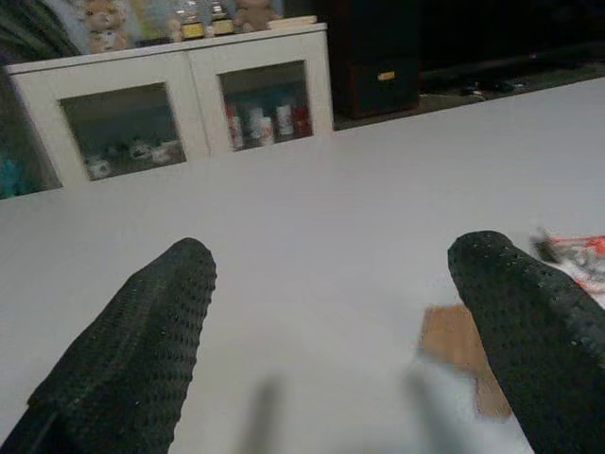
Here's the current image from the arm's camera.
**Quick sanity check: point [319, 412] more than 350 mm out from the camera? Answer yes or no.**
No.

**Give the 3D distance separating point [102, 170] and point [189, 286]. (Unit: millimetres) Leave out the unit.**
945

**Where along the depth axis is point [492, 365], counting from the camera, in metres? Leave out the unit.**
0.084

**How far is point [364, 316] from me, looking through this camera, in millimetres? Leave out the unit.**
219

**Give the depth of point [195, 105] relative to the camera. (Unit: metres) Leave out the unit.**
0.908

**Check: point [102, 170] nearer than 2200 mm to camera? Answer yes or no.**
Yes.

